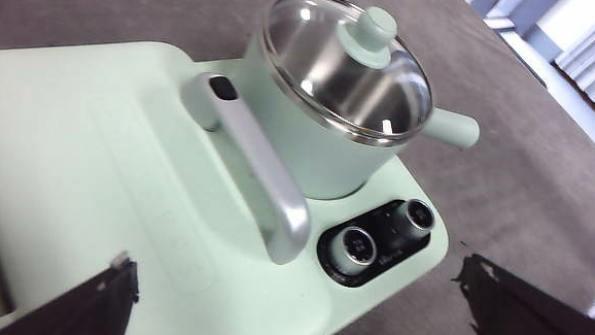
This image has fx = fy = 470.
The lid is positioned to the gripper's right.
Getting the fingertips onto the smooth matt mint knob located at [365, 37] requires moving 47 millimeters right, 34 millimeters up and 253 millimeters forward.
The approach depth from the fingertips to the lid is about 253 millimeters.
